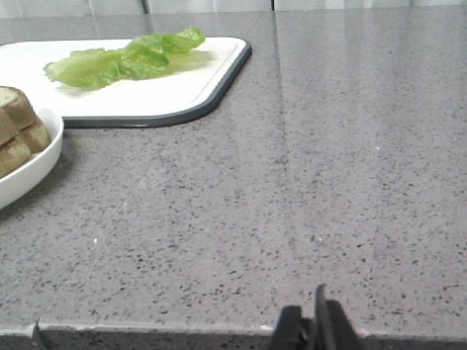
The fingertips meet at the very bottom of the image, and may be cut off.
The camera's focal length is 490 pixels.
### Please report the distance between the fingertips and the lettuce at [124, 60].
I estimate 420 millimeters.

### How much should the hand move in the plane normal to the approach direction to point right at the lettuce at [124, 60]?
It's 174 millimeters to the left and 39 millimeters up in the gripper's frame.

